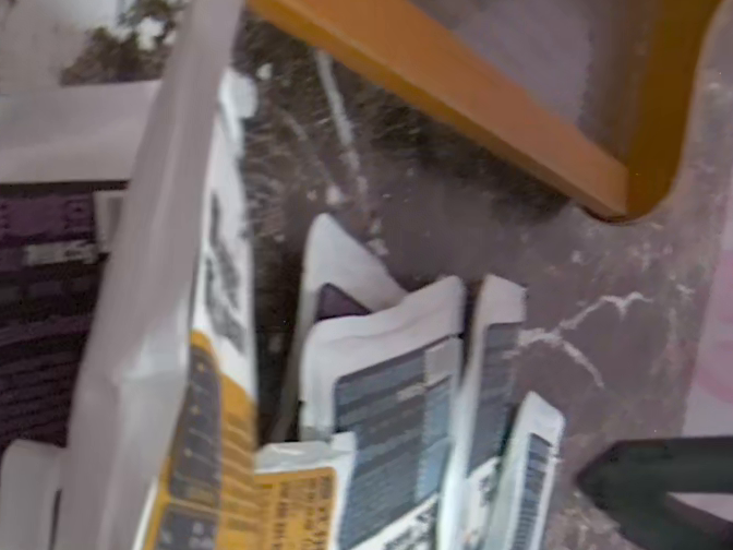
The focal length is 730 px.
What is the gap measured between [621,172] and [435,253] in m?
0.122

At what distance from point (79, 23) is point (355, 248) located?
0.112 m

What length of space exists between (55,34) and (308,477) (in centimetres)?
12.1

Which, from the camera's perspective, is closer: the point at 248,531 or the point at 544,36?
the point at 248,531

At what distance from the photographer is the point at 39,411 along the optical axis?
0.138 m

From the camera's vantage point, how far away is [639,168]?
0.413m

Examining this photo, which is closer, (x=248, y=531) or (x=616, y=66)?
(x=248, y=531)

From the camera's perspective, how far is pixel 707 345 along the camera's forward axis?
0.781 metres

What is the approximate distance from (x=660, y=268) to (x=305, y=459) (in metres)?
0.419

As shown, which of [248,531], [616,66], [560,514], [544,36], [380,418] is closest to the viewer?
[248,531]

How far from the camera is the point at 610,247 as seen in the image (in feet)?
1.598

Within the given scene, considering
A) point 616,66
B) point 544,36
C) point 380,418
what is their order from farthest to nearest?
1. point 616,66
2. point 544,36
3. point 380,418

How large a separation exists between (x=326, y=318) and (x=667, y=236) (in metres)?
0.394

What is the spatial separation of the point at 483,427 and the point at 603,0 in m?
0.202

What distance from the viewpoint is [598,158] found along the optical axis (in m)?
0.375

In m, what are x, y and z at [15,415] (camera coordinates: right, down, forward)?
(-0.068, 0.025, 0.133)

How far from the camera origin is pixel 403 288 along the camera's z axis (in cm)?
29.8

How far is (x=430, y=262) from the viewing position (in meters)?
0.314

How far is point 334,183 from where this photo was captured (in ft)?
0.834

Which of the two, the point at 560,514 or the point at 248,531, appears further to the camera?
the point at 560,514

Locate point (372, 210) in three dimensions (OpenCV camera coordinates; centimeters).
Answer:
(-0.1, -2.0, 27.4)

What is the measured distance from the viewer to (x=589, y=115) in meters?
0.415

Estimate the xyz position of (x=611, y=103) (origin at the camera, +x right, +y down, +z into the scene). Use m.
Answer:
(0.101, -0.070, 0.418)
